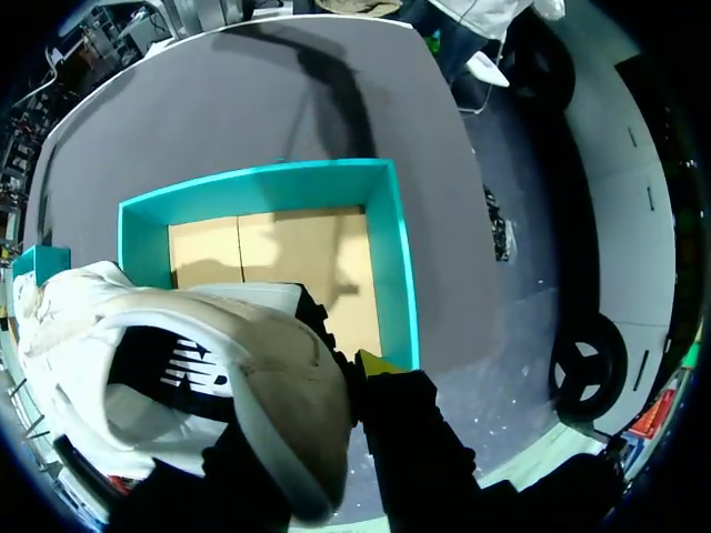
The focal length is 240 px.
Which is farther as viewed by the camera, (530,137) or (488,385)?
(530,137)

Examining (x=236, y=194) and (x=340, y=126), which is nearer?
(x=236, y=194)

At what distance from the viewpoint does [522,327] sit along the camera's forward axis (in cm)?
140.6

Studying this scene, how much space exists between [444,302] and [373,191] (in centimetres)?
24.6

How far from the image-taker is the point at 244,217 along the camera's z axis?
35.7 centimetres

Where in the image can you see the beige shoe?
(168, 368)

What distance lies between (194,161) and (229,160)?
7.6cm

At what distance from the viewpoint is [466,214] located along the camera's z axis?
43.0 cm

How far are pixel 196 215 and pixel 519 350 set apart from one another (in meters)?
2.067

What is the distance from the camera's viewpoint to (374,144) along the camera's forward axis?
0.401m

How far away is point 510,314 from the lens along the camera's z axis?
4.524 feet

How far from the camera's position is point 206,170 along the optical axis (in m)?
0.349

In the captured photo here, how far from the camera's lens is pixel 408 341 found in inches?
10.64

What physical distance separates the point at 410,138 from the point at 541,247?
180.8 cm

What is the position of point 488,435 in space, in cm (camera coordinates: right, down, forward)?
(122.2, 148.2, 136.8)

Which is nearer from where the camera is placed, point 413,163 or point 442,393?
point 413,163

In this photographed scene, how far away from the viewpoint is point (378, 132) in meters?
0.403

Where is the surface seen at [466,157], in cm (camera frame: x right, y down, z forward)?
(26.3, -24.3, 43.7)
